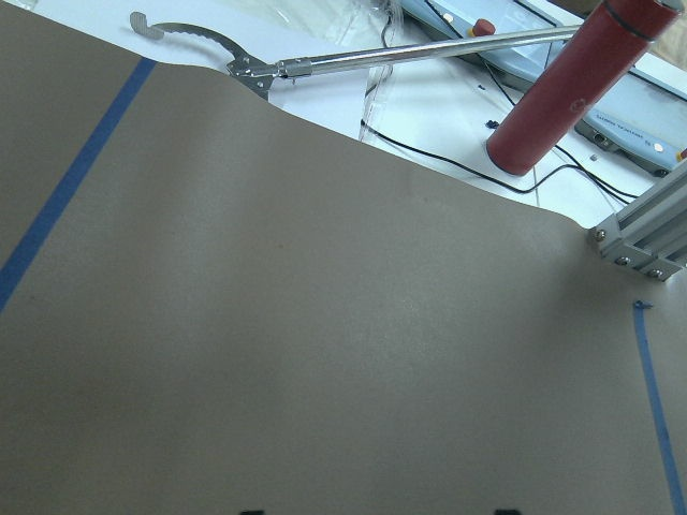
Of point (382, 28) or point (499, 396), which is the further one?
point (382, 28)

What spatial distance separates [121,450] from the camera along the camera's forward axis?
0.217m

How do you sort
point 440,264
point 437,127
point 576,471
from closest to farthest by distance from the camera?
point 576,471, point 440,264, point 437,127

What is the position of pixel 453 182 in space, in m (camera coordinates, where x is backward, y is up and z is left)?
(-0.389, 0.060, -0.085)

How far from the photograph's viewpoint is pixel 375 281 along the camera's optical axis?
0.314 metres

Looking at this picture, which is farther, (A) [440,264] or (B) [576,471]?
(A) [440,264]

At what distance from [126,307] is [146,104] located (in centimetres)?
14.6

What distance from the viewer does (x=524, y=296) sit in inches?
13.89

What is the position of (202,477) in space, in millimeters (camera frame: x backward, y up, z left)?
(-222, -97, 63)

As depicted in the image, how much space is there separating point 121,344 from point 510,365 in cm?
22.7

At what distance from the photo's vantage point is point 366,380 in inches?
10.88

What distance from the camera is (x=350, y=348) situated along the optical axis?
0.283m

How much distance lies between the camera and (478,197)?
0.390 meters

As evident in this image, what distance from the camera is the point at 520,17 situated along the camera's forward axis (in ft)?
2.530

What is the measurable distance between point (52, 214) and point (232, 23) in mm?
371

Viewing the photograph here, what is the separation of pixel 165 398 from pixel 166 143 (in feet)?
0.531

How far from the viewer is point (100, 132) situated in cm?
30.0

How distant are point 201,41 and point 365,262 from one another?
33.6 cm

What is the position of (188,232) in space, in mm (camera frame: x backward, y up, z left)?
(-285, 16, 89)

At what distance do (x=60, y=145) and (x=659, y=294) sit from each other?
0.446 metres

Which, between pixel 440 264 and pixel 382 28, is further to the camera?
pixel 382 28

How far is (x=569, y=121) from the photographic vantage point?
535mm

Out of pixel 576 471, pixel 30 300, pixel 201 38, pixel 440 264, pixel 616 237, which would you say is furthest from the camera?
pixel 201 38
